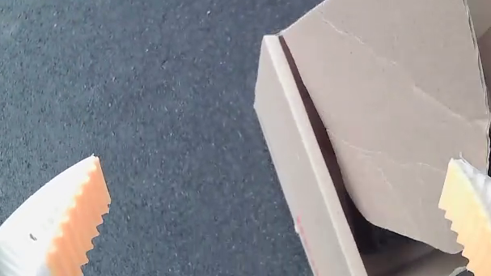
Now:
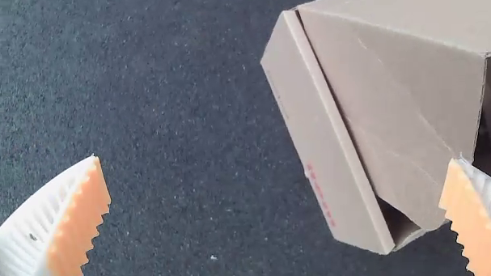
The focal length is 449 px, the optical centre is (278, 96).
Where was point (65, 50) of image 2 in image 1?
[47, 113]
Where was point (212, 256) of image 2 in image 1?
out of view
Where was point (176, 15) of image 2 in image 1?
[166, 76]
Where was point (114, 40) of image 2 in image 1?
[99, 103]
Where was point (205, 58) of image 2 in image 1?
[198, 125]
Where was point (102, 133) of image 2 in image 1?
hidden
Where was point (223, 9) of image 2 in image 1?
[217, 68]
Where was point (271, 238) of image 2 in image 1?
out of view
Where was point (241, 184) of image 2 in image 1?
[239, 260]
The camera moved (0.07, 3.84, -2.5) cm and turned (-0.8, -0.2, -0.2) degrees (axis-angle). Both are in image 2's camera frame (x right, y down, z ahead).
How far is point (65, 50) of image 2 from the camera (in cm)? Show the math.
Match in image 1: (47, 113)
Lens distortion: too large to triangulate
Depth ≈ 27.4 cm
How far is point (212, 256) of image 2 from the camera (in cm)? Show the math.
Match in image 1: out of view, so can't triangulate
Depth ≈ 26.4 cm
